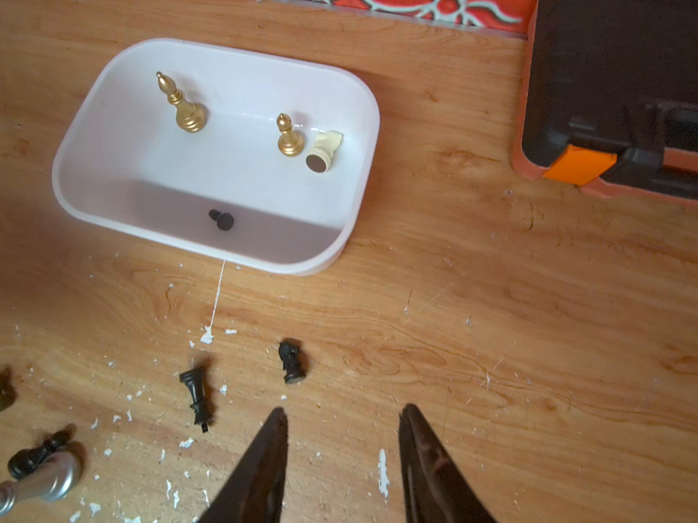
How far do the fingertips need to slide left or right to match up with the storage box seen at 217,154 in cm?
Left 13.4 cm.
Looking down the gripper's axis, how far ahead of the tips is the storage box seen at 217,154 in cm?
24.9 cm.
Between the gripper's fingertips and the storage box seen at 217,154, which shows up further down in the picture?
The gripper's fingertips.
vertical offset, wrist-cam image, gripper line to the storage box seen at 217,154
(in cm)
Up 3.9 cm.
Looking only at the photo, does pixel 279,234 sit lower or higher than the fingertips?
Higher.
